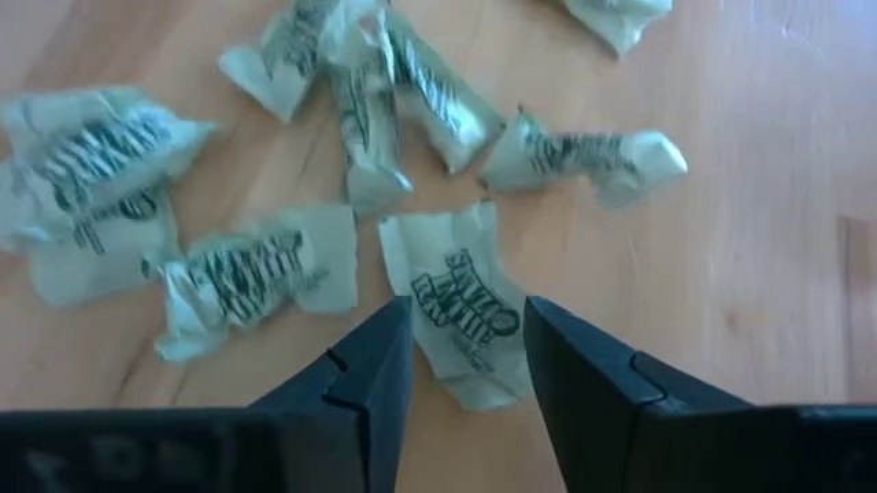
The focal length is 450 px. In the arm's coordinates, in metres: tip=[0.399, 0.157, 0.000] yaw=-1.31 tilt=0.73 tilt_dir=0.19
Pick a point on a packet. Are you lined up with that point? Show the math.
Packet: pixel (446, 273)
Where the gripper would land if lowered straight down: (478, 323)
Gap right in the picture: about -0.008 m
Gap up in the picture: about 0.012 m
Picture right, in the arm's axes = (cos(yaw), sin(yaw)) = (cos(-1.31), sin(-1.31)) = (0.258, -0.966)
Picture up, in the arm's axes = (-sin(yaw), cos(yaw)) = (0.966, 0.258)
Move = gap right * picture right + gap up * picture up = -0.008 * (0.258, -0.966) + 0.012 * (0.966, 0.258) = (0.010, 0.011) m
Goal = tip + move = (0.399, 0.157) + (0.010, 0.011) = (0.409, 0.168) m
Distance to move = sqrt(0.010^2 + 0.011^2) = 0.015 m
Lined up (within 0.02 m)? 0.015 < 0.02, so yes
